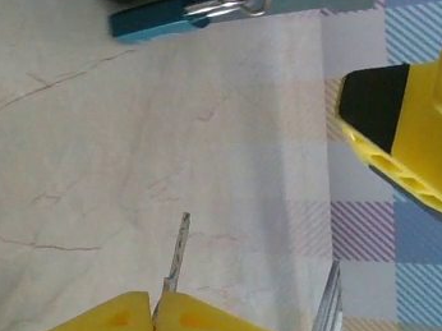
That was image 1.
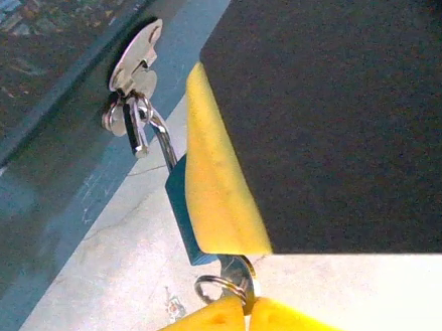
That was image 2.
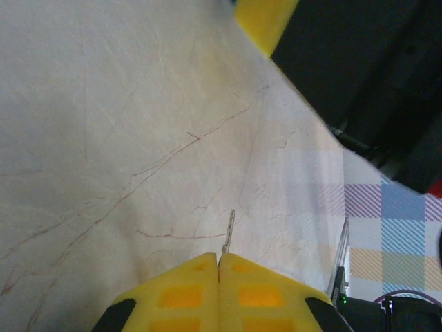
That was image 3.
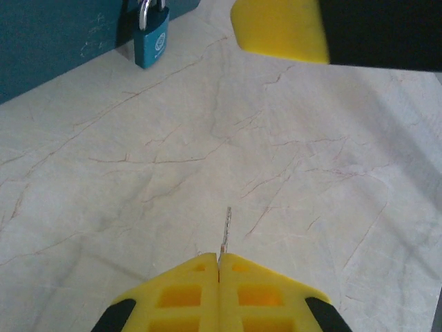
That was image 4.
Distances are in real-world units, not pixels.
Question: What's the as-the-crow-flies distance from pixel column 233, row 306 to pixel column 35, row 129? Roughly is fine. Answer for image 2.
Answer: ~5 centimeters

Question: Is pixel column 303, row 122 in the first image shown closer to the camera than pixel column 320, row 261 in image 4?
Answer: nope

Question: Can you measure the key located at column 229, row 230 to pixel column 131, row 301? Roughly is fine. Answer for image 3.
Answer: ~8 centimeters

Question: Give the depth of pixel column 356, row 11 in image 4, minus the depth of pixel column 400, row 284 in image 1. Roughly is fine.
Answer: -69 centimeters

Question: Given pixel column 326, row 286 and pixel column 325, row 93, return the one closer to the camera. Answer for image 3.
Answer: pixel column 325, row 93

